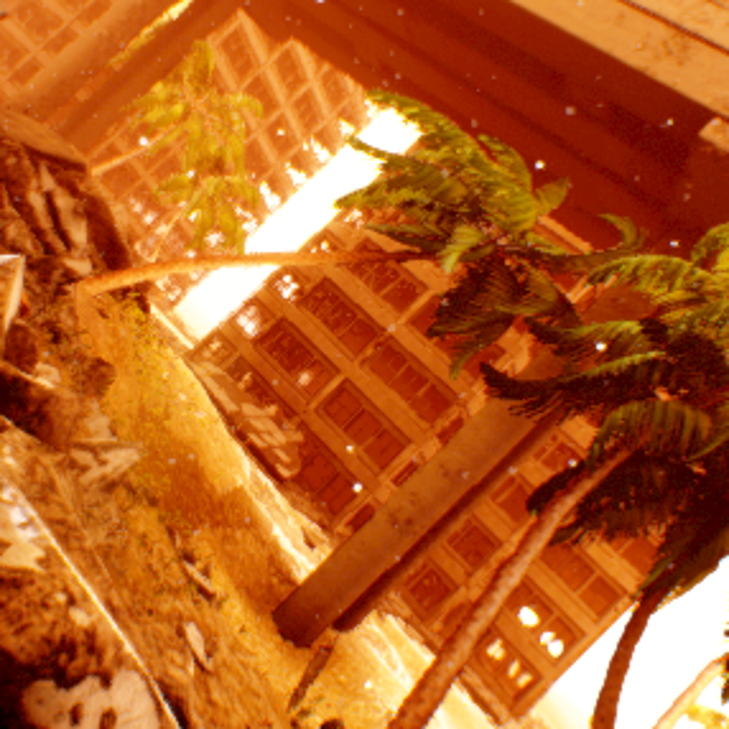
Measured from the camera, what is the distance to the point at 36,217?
13.6 m

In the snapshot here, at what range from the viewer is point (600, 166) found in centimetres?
2914

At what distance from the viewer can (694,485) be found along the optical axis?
15757mm

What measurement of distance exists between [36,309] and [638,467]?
10.5 meters

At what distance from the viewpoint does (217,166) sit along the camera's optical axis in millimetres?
36432

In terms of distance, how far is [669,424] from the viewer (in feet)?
46.3

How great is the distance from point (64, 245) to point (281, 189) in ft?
186

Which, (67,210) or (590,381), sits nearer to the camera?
(67,210)

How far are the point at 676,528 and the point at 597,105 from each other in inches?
631

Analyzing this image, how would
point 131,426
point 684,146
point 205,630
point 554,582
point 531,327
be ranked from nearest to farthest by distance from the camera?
1. point 205,630
2. point 531,327
3. point 131,426
4. point 684,146
5. point 554,582

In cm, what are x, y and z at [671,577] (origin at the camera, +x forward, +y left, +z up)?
(1368, -457, -318)

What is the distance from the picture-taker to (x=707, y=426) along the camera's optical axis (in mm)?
14477

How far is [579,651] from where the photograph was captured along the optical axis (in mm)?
48604

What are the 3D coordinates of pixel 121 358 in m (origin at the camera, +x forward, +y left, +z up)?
(20.56, 6.39, 0.20)

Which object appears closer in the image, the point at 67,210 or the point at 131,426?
the point at 67,210

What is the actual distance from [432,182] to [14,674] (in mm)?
14927

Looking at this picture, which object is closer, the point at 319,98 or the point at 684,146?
the point at 684,146

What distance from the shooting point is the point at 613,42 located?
76.8ft

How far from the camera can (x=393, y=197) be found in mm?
18777

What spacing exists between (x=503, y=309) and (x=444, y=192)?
2723 millimetres

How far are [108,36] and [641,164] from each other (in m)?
22.3

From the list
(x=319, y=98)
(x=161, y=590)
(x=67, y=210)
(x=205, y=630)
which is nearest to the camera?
(x=161, y=590)

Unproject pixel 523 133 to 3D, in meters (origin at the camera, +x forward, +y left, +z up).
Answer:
(30.74, -5.70, 8.64)
